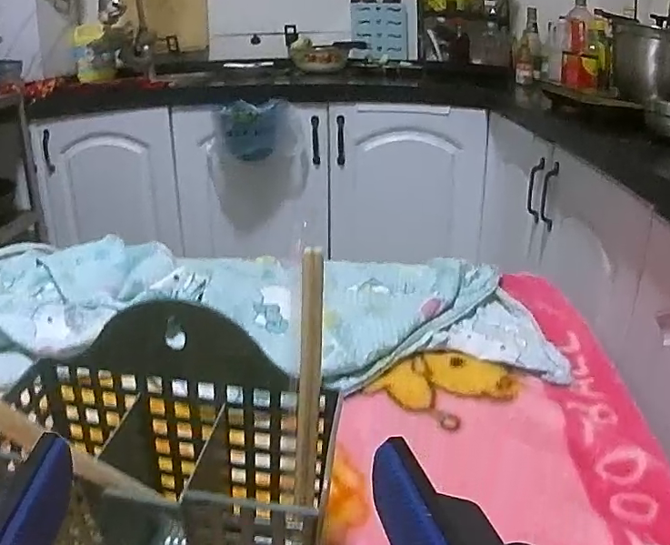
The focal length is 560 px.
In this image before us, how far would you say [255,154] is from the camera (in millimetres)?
1354

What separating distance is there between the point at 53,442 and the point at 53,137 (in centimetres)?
153.9

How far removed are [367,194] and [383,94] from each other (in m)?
0.262

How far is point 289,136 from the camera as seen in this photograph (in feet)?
4.557

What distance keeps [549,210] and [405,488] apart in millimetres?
963

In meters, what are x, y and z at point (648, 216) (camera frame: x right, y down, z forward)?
(0.386, -0.071, 0.601)

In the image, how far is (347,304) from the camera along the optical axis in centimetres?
56.1

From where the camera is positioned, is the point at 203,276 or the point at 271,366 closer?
the point at 271,366

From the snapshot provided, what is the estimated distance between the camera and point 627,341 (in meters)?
0.645

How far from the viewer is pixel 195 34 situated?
69.69 inches

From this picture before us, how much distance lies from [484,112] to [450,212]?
27.7cm

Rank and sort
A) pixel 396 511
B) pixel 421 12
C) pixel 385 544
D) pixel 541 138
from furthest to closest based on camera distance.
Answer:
pixel 421 12 > pixel 541 138 > pixel 385 544 > pixel 396 511

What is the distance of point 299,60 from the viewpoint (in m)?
1.644

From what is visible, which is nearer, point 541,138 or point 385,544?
point 385,544

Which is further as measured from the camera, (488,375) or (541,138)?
(541,138)

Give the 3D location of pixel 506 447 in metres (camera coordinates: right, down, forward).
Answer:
(0.138, 0.131, 0.407)

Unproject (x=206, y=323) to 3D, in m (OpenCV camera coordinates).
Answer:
(-0.063, 0.025, 0.271)

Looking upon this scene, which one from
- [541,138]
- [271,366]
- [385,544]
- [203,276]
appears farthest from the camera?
[541,138]

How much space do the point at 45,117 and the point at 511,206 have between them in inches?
48.73

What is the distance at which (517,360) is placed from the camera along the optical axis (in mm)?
511

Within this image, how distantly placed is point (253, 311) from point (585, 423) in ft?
1.068

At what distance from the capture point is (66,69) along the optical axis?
1.712 m

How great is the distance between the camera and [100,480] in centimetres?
22.8
